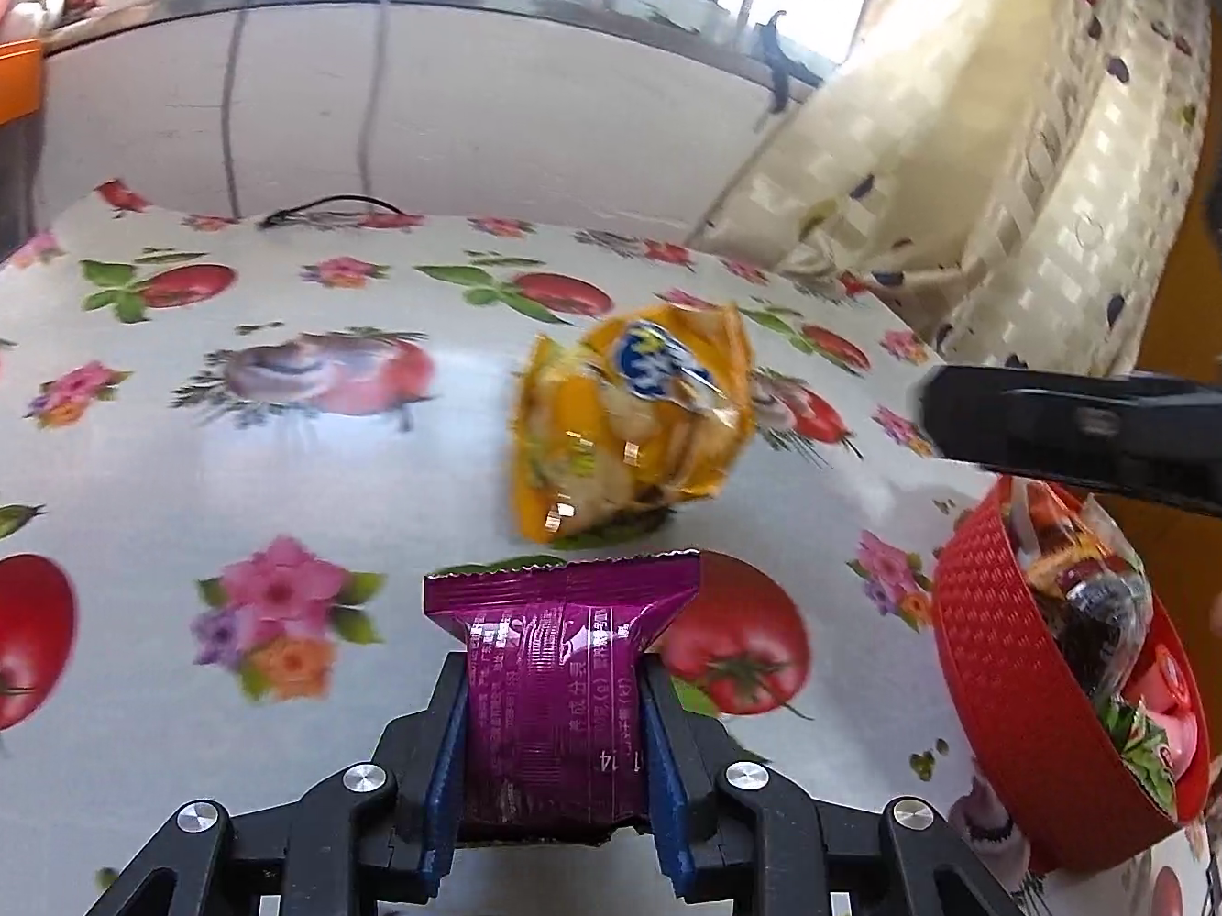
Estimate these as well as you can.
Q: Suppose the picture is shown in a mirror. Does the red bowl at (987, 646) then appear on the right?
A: No
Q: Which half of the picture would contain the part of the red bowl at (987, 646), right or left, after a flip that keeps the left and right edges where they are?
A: Right
